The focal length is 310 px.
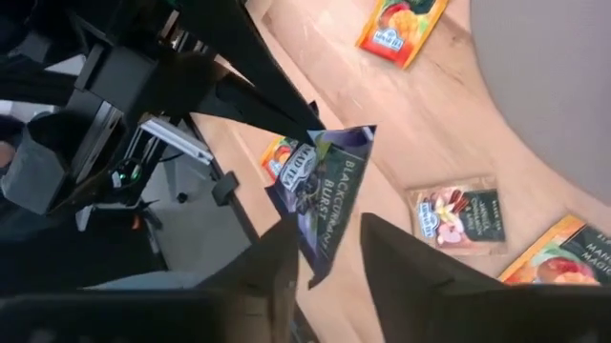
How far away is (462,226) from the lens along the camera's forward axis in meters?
0.267

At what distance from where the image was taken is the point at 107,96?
111 millimetres

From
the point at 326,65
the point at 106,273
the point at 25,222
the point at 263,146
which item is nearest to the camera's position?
the point at 326,65

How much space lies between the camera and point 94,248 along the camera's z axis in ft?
5.253

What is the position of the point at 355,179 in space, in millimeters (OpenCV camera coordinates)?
(19, 2, 112)

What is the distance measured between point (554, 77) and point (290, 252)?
0.844ft

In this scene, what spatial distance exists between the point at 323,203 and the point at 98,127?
0.101 meters

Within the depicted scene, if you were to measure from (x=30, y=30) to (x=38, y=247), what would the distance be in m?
1.669

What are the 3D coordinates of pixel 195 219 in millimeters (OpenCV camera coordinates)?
(-678, 292, 1959)

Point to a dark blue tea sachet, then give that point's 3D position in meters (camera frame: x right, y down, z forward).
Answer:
(325,191), at (0.009, 0.007, 0.126)

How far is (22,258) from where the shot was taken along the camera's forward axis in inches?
50.66

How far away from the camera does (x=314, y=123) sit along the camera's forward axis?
0.137m

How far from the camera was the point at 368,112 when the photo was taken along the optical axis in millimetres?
319

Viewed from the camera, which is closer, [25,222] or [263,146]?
[263,146]

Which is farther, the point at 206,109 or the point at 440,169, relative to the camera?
the point at 440,169

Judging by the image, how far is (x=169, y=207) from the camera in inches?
84.03

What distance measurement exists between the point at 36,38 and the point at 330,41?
0.287 meters

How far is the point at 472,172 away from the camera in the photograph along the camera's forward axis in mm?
263
